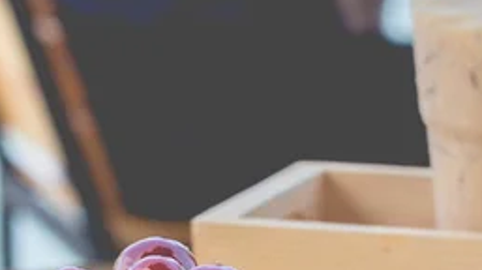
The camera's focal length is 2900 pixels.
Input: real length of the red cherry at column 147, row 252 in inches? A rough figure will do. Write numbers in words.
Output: One inch.
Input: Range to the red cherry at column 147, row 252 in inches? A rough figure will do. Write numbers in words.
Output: Thirty-four inches.
